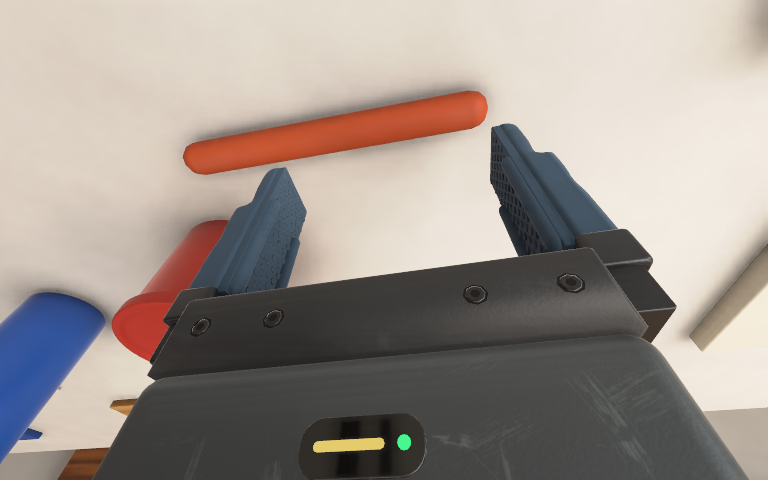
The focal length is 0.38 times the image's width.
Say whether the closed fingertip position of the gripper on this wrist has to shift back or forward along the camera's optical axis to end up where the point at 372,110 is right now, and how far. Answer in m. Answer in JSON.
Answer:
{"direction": "forward", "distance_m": 0.036}

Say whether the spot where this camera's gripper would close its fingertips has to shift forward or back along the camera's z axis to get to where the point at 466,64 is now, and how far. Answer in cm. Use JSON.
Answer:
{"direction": "forward", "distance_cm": 3.0}

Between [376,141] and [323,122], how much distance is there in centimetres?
3.4

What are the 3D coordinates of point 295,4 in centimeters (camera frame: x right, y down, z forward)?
(-4.6, -12.3, 16.2)

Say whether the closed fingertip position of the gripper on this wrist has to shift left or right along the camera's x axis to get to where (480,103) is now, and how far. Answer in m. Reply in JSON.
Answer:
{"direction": "right", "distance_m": 0.053}

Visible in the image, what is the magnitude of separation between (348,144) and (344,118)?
1.5 cm

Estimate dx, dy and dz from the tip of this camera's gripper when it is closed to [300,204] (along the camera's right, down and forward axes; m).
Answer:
(-0.045, 0.014, 0.006)

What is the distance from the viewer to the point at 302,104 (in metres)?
0.196

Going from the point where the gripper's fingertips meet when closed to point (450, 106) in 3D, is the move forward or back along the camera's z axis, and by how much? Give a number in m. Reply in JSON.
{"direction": "forward", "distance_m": 0.028}

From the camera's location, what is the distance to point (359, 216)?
0.256 metres

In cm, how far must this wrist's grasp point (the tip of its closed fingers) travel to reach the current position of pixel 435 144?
7.9

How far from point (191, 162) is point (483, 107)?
0.609 feet

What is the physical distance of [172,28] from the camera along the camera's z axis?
0.555 feet

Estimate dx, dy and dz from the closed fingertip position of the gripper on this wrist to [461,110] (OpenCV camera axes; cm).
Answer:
(4.2, -4.2, 2.7)

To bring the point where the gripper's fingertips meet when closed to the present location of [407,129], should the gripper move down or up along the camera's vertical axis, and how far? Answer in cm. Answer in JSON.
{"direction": "up", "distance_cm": 3.4}

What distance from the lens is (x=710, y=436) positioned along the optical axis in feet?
0.127

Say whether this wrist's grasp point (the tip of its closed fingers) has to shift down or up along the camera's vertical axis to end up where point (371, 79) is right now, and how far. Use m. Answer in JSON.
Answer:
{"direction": "up", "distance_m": 0.064}

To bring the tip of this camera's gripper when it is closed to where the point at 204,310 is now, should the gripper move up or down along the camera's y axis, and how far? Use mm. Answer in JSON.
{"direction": "down", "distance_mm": 49}

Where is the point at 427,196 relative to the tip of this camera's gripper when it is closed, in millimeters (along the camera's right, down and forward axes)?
(32, -2, 92)

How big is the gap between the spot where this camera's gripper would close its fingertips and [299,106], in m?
0.090
